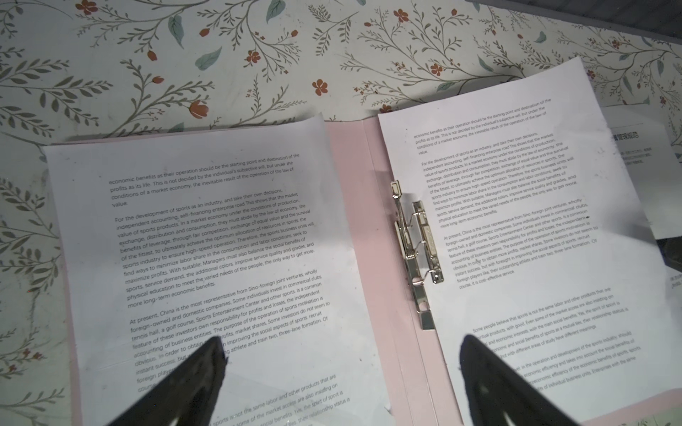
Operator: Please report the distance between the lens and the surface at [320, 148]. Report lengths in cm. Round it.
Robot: approx. 23 cm
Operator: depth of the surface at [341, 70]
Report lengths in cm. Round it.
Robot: approx. 26 cm
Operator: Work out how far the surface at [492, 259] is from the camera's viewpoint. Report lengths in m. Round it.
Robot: approx. 0.25 m
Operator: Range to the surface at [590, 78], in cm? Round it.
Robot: approx. 35 cm
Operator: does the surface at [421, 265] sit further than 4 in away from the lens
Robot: yes
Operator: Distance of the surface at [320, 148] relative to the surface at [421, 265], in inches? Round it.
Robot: approx. 6 in
